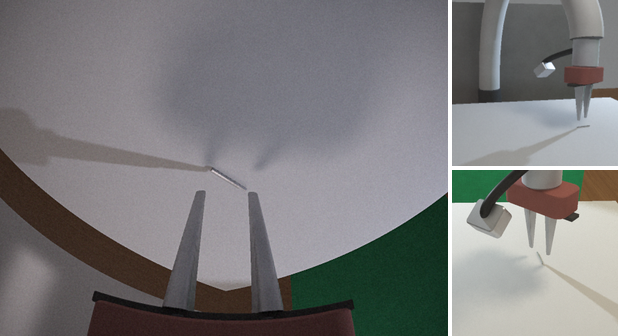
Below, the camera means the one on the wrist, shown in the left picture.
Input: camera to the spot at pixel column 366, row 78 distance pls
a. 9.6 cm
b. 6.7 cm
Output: a. 9.6 cm
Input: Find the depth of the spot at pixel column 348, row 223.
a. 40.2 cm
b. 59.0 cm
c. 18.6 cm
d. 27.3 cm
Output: c. 18.6 cm
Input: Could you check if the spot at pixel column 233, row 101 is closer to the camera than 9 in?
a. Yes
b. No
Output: a. Yes
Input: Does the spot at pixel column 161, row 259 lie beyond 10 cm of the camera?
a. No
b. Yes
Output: b. Yes
